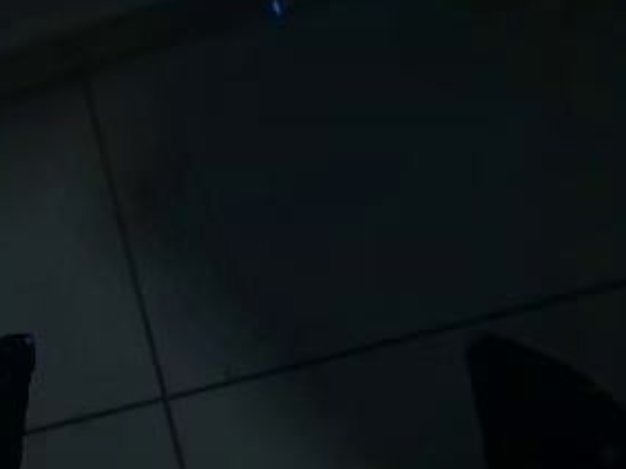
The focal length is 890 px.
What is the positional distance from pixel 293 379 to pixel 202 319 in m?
0.079

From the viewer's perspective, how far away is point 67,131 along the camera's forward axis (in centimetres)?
67.0

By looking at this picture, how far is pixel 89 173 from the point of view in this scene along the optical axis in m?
0.667

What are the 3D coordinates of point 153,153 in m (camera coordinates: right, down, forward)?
(-0.121, -0.061, 0.665)

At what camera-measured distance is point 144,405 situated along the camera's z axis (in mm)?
647

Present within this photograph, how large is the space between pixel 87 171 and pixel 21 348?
0.583m

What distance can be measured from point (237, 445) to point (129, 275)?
5.88 inches

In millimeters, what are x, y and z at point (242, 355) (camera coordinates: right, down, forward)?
(-53, 89, 650)

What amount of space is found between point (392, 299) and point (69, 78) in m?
0.297

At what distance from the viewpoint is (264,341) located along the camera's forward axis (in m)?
0.651

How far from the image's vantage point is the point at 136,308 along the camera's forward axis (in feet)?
2.149

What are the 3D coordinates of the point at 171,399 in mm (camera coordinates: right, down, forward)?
(-105, 122, 648)

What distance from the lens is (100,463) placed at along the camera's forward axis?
64.3cm

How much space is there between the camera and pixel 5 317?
658 mm

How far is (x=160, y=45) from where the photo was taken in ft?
2.183

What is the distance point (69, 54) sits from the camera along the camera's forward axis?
24.77 inches
